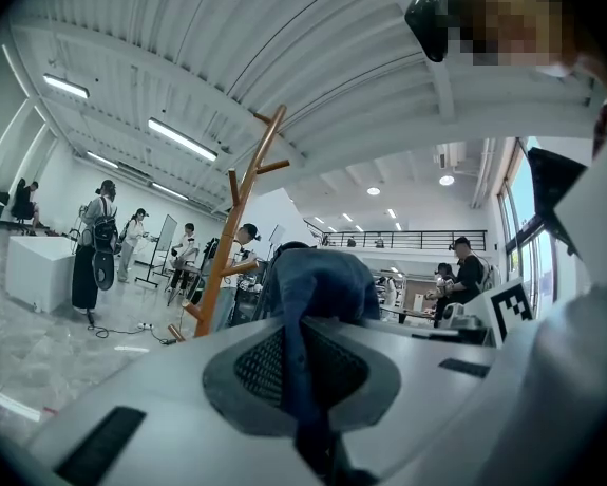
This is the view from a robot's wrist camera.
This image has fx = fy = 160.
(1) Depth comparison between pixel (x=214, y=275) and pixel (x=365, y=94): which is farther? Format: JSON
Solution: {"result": "pixel (x=365, y=94)"}
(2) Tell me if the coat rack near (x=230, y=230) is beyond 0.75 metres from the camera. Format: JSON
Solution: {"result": false}
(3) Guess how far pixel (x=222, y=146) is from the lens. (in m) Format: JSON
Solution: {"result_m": 1.83}
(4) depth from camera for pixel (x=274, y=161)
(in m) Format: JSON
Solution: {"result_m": 2.53}
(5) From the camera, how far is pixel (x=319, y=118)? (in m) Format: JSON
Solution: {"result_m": 1.59}
